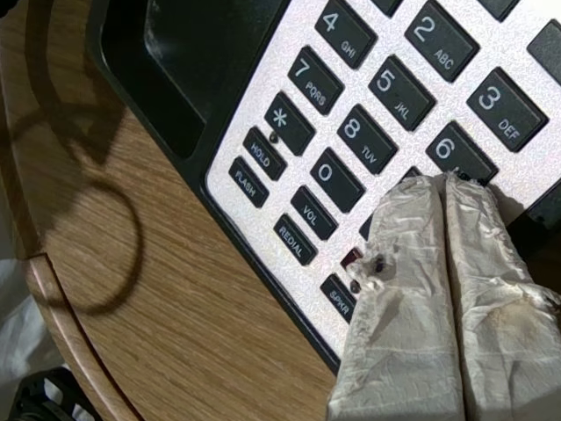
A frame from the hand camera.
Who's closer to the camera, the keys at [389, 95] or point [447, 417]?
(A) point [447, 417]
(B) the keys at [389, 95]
A

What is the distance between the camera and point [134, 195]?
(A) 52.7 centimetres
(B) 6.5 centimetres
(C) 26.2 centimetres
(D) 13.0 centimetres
C

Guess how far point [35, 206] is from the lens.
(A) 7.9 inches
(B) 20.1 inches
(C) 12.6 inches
C

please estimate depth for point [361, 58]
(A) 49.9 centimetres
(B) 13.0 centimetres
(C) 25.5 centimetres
B

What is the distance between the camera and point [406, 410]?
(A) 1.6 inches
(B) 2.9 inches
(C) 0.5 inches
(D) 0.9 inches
B

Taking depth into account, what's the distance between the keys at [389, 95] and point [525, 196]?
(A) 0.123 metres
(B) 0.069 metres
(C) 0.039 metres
C

